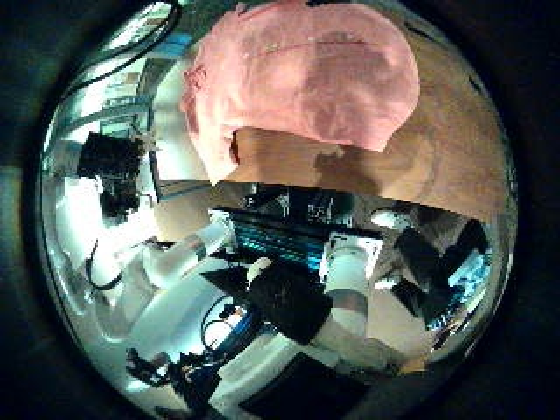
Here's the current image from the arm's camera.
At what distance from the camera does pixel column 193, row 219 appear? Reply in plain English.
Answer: It's about 2211 millimeters away.
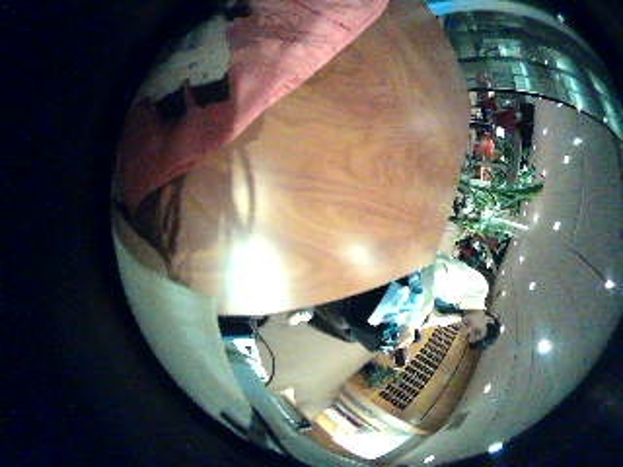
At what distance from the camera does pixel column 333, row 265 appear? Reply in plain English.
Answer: It's about 143 millimeters away.
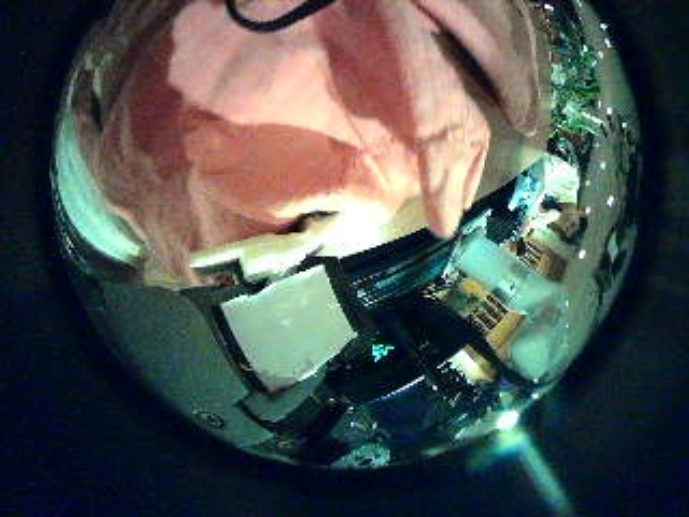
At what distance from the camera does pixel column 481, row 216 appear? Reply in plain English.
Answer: It's about 289 millimeters away.
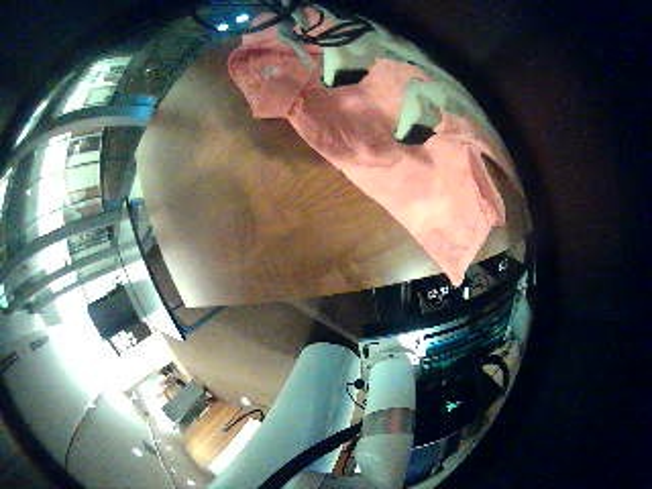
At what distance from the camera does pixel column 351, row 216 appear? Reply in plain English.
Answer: It's about 155 millimeters away.
